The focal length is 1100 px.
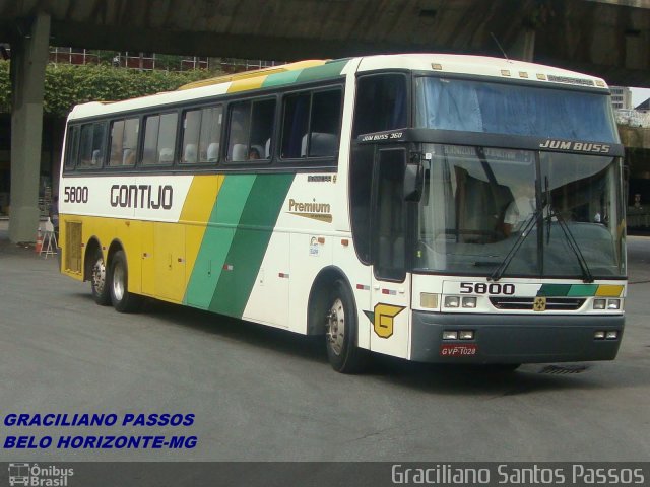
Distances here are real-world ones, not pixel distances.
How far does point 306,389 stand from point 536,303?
237 cm

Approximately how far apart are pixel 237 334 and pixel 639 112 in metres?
42.1

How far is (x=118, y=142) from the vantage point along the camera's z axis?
17906mm

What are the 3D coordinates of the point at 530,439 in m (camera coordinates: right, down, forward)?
(1.58, 1.51, 8.48)

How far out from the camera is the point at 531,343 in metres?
10.5

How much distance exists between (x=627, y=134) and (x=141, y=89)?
25.9 metres

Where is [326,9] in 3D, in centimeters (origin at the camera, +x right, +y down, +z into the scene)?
(5, -697, 3284)

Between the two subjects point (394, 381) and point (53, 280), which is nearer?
point (394, 381)

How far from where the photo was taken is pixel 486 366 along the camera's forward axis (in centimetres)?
1262

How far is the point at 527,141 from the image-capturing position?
1068 centimetres

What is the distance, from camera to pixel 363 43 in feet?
113

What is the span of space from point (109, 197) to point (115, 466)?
36.2ft

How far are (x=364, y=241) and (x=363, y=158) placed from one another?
2.78ft

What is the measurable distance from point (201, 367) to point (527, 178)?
13.3ft

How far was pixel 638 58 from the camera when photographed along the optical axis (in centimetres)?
3631

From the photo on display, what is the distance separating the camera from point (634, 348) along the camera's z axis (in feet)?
49.1

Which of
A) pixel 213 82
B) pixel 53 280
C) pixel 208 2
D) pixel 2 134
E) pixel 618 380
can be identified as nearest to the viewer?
pixel 618 380

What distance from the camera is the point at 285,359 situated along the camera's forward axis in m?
12.8

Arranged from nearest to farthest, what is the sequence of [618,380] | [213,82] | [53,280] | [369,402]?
1. [369,402]
2. [618,380]
3. [213,82]
4. [53,280]

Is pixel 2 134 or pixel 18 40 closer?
pixel 18 40

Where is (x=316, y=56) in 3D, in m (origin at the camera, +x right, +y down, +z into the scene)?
(-0.29, -6.21, 36.56)

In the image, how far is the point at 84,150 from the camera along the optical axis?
19422mm

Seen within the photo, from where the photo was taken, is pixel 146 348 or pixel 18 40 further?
pixel 18 40
